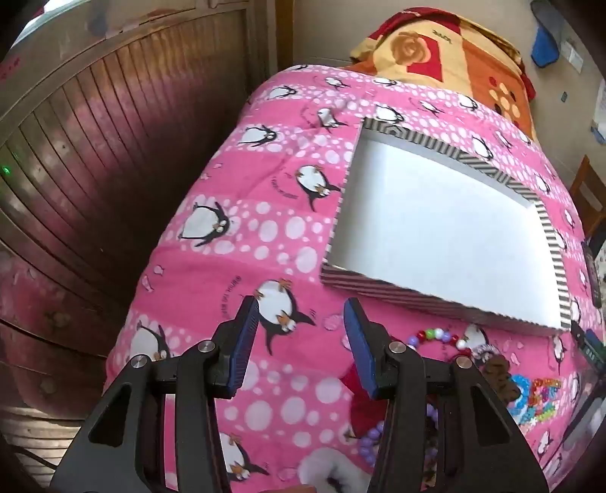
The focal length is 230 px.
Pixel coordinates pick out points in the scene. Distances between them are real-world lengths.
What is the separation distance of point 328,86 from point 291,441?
49.4 centimetres

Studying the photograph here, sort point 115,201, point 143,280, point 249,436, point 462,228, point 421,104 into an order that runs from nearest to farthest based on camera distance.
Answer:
1. point 249,436
2. point 143,280
3. point 462,228
4. point 115,201
5. point 421,104

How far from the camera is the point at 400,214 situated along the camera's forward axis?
22.7 centimetres

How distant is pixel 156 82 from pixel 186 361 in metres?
0.38

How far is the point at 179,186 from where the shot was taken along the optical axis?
15.71 inches

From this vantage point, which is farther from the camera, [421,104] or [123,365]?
[421,104]

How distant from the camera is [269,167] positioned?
0.25m

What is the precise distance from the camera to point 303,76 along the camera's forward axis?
14.47 inches

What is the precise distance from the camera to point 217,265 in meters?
0.19

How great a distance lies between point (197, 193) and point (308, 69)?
37.3 centimetres

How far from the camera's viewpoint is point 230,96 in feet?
1.51

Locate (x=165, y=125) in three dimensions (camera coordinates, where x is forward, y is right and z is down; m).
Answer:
(0.301, -0.223, -0.203)

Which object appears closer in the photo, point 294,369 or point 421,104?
point 294,369

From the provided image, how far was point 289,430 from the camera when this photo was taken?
13.1 centimetres

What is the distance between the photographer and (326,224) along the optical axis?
0.22 m

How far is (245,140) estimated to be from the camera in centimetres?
27.0

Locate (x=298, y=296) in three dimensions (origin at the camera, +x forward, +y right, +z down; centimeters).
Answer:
(18.5, -0.1, 3.8)

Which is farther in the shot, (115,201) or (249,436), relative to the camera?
(115,201)

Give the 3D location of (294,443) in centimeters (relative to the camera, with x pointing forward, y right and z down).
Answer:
(12.6, -0.4, 14.1)

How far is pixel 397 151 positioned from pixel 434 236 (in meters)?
0.14

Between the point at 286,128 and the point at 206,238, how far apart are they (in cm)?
18.3

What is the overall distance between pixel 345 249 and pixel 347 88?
33.3cm

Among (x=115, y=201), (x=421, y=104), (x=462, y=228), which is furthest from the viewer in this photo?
(x=421, y=104)
